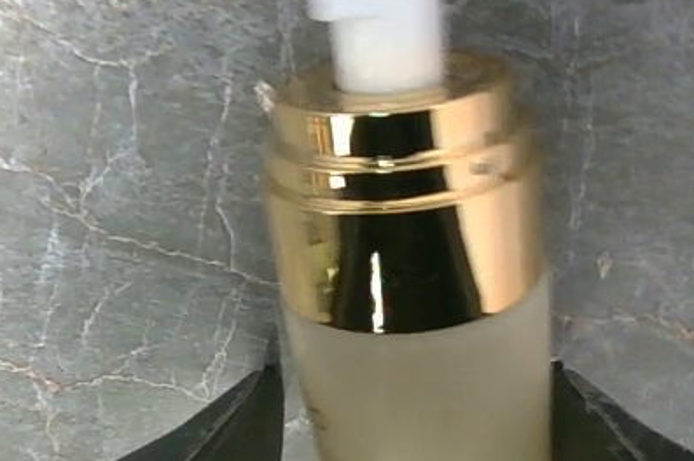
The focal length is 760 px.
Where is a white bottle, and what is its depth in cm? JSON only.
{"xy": [406, 177], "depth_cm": 10.6}
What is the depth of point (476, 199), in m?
0.11
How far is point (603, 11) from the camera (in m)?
0.13
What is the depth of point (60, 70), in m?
0.12
